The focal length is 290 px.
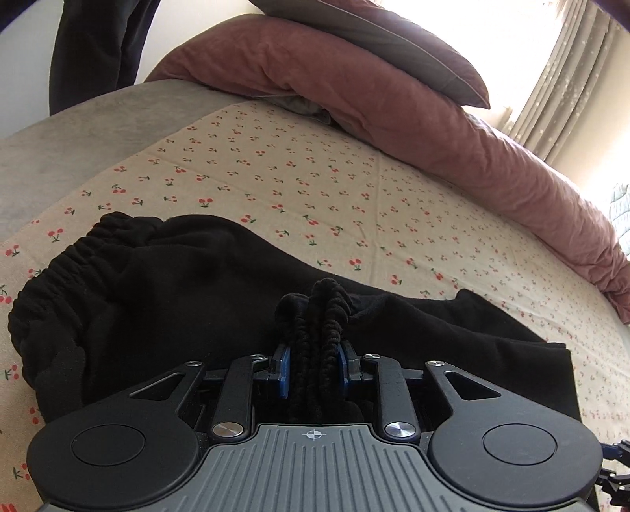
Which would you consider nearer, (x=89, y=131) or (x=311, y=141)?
(x=89, y=131)

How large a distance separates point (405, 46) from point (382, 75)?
12.4 centimetres

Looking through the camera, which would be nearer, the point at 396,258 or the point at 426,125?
the point at 396,258

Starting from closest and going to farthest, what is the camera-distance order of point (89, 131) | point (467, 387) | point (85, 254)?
point (467, 387) → point (85, 254) → point (89, 131)

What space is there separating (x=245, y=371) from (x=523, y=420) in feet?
0.262

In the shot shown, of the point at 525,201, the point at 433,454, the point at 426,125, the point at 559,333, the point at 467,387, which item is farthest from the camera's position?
the point at 525,201

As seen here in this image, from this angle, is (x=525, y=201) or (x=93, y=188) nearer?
(x=93, y=188)

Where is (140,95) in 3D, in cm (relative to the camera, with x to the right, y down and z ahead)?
(-30.4, -31.0, 37.4)

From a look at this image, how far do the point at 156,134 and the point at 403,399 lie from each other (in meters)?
0.398

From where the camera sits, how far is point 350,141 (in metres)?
0.521

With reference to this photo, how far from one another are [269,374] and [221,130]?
1.281 ft

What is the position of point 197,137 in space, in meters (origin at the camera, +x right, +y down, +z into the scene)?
(-0.158, -0.182, 0.341)

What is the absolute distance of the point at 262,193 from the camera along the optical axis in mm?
304

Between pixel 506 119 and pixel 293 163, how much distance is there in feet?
7.810

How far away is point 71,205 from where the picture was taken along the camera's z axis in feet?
0.616

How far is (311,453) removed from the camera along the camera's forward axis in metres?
0.052

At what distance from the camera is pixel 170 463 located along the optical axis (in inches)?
1.76

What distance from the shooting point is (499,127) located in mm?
1858

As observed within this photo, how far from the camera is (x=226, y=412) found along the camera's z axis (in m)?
0.065

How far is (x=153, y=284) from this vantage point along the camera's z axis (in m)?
0.115

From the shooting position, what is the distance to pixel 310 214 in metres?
0.304

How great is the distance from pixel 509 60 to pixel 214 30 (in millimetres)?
2315

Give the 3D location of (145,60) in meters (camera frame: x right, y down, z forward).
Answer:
(-0.764, -0.957, 0.893)
